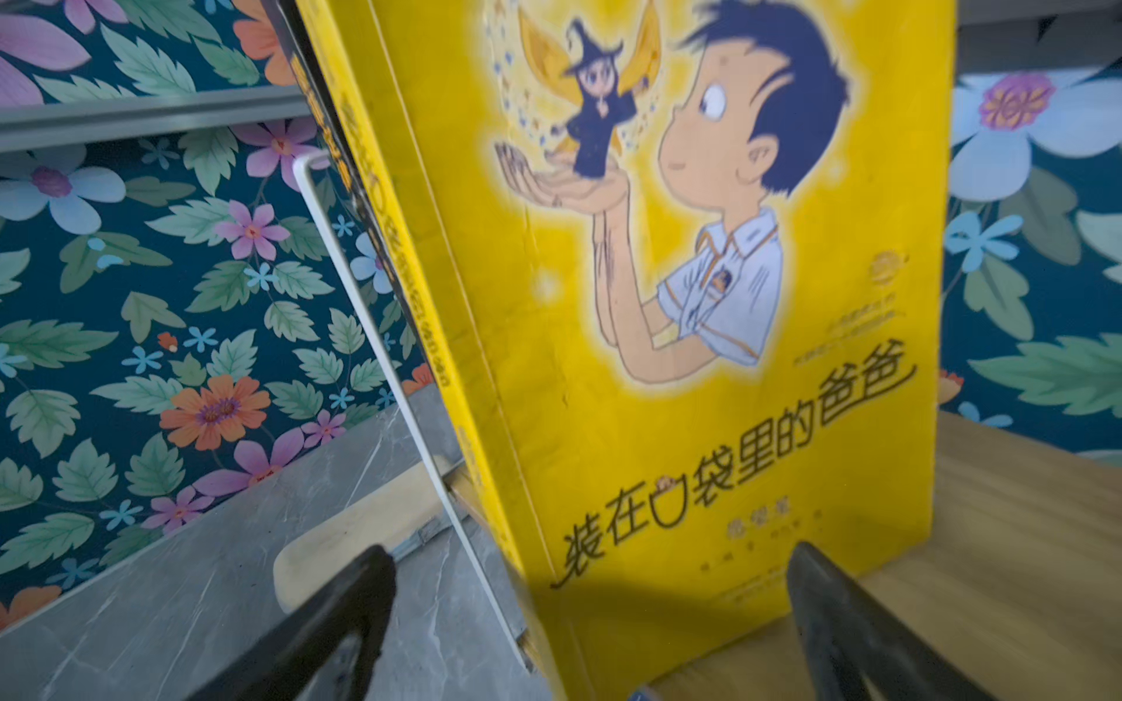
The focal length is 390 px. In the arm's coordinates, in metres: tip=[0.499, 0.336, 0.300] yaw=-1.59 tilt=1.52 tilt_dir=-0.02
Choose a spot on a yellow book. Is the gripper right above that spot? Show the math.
Yellow book: at (652, 183)
Spot straight below the gripper: (593, 659)
Offset right in the image: about 0.023 m
Offset up in the image: about 0.042 m
Image right, in the arm's axes = (cos(yaw), sin(yaw)) = (cos(-1.59), sin(-1.59)) = (-0.019, -1.000)
Image up, in the arm's axes = (-sin(yaw), cos(yaw)) = (1.000, -0.019)
Move = offset right * image right + offset up * image up = 0.023 * (-0.019, -1.000) + 0.042 * (1.000, -0.019) = (0.042, -0.024) m
New position = tip + move = (0.499, 0.336) + (0.042, -0.024) = (0.541, 0.312) m
Length of the move = sqrt(0.042^2 + (-0.024)^2) = 0.048 m
Lined up (within 0.02 m)? 0.048 >= 0.02, so no
